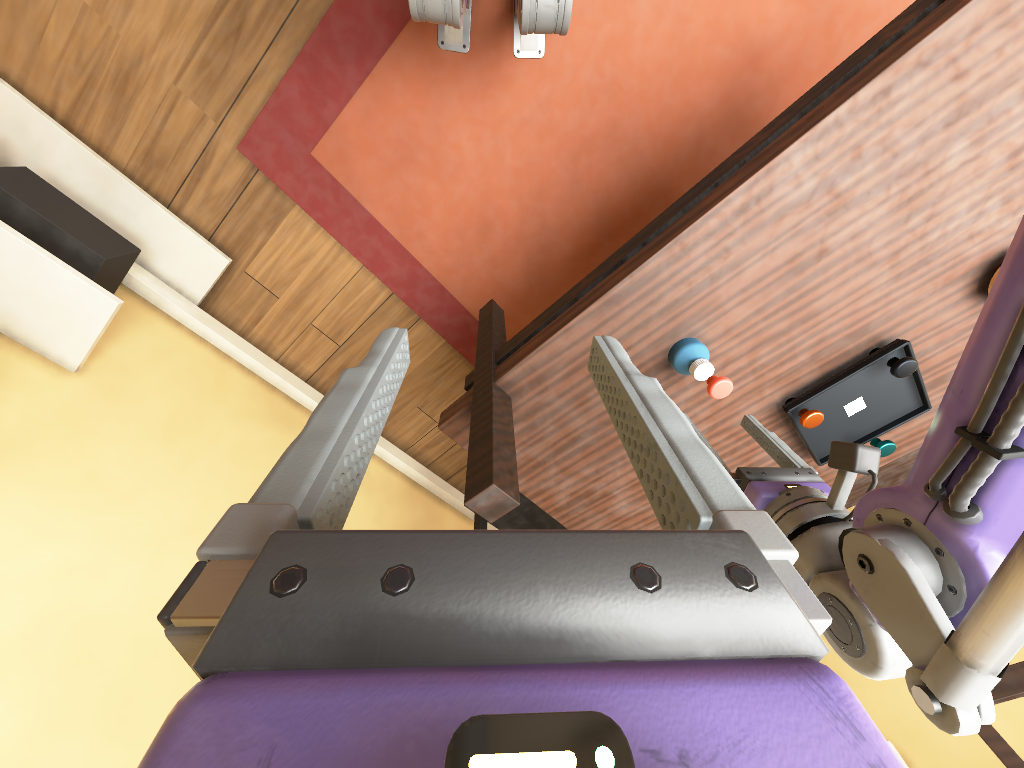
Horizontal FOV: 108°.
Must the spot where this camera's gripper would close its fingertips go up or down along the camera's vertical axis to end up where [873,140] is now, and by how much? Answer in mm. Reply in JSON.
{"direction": "up", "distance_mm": 301}

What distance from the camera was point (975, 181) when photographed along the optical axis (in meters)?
0.514

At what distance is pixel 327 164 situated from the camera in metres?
1.122

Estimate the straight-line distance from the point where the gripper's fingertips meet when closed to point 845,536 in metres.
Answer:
0.249

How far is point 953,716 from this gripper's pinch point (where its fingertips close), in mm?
263

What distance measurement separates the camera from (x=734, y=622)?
0.169ft

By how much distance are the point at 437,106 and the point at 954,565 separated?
1.318 meters

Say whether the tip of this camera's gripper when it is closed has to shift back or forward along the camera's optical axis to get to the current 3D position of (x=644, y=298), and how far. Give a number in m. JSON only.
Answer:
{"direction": "forward", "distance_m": 0.411}

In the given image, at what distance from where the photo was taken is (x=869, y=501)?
0.238 m

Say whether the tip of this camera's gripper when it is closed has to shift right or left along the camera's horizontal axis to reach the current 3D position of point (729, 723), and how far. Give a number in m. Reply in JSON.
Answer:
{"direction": "right", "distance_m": 0.029}

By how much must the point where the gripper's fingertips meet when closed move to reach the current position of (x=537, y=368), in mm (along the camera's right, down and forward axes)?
(48, -11, 466)

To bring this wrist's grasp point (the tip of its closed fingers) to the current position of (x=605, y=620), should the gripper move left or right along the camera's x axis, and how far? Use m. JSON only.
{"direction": "right", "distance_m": 0.018}

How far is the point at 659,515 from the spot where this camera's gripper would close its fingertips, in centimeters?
9.6

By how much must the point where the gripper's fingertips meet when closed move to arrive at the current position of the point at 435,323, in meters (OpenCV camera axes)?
(-0.283, -0.212, 1.233)

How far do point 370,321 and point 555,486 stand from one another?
0.991 metres

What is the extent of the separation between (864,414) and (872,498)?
2.052ft

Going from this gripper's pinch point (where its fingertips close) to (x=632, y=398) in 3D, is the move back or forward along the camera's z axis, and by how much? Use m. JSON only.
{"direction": "back", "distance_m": 0.046}

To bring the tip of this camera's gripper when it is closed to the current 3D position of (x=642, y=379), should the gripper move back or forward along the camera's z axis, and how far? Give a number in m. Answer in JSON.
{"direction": "back", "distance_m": 0.036}

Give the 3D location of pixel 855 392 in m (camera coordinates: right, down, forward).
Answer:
(0.614, 0.015, 0.665)

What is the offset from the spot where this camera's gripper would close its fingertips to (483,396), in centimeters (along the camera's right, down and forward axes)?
(-4.3, 3.7, 45.6)
